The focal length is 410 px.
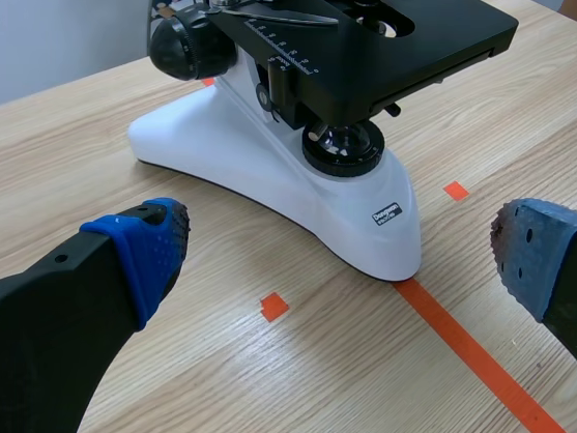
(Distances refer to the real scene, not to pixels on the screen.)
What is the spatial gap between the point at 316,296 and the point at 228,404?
10.2 centimetres

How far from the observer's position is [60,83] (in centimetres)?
127.8

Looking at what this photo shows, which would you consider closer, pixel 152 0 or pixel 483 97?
pixel 483 97

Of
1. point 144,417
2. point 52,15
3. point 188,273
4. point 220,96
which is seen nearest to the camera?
point 144,417

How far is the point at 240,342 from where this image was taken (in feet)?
0.998

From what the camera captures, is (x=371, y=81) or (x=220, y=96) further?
(x=220, y=96)

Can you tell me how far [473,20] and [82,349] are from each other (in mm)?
264

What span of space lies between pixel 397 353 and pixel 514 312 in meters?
0.104

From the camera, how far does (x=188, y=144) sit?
1.217 feet

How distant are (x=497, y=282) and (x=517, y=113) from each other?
0.244m

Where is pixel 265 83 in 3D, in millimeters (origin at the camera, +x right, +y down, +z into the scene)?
(-16, -97, 298)

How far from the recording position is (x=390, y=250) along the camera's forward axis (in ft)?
0.999

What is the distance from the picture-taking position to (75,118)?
18.28 inches

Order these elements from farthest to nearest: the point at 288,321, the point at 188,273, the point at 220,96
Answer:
1. the point at 220,96
2. the point at 188,273
3. the point at 288,321

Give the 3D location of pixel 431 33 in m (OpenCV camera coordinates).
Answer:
(0.083, -0.107, 0.233)

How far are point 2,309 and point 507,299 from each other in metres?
0.344

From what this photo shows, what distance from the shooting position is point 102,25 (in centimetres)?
129.7

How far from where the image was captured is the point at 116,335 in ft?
0.303

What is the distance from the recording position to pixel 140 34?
1413mm

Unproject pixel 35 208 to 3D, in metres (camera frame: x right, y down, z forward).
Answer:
(-0.233, -0.007, 0.385)

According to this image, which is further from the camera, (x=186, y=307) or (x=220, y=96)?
(x=220, y=96)

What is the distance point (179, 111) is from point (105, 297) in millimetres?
332

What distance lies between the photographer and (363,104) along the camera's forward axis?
0.675 ft
